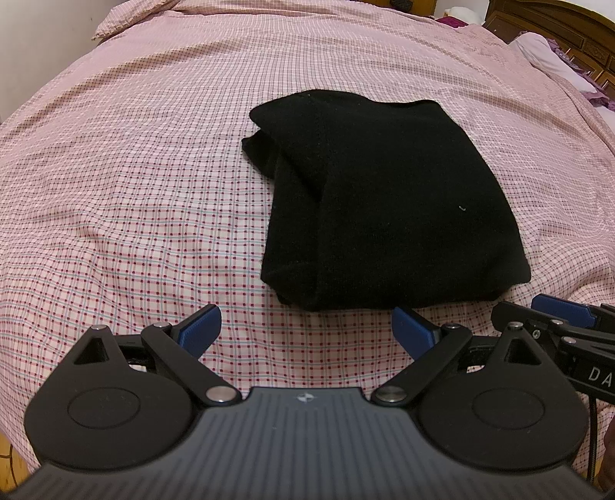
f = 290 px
**depth from camera for the surface at column 235, row 359
Use a full sentence.**
The surface at column 235, row 359 appears at a camera distance of 15.6 cm.

**Which one is closer up, the surface at column 292, row 95 or the surface at column 319, row 231? Use a full sentence.**
Measured from the camera, the closer of the surface at column 292, row 95 and the surface at column 319, row 231 is the surface at column 319, row 231.

**quick check: the surface at column 117, row 289 or the surface at column 431, row 53 closer to cam? Use a full sentence.**
Comparing the surface at column 117, row 289 and the surface at column 431, row 53, the smaller distance from the camera belongs to the surface at column 117, row 289.

**Could you estimate how far the surface at column 130, row 314 is from the camera? Use a full sentence.**
The depth of the surface at column 130, row 314 is 16.0 cm.

**Q: distance between the surface at column 130, row 314 and the surface at column 431, row 53? Use a full sentence.**
Measured point to point, the surface at column 130, row 314 and the surface at column 431, row 53 are 89.1 cm apart.

**Distance of the surface at column 251, row 335 from the lens? Use a full sentence.**
Looking through the camera, the surface at column 251, row 335 is about 16.4 cm away.

**How far would I have to move to get from the surface at column 117, row 289 to the surface at column 235, row 359 in a straight line? Use a full sentence.**
Measured in 3D, the distance from the surface at column 117, row 289 to the surface at column 235, row 359 is 9.7 cm.

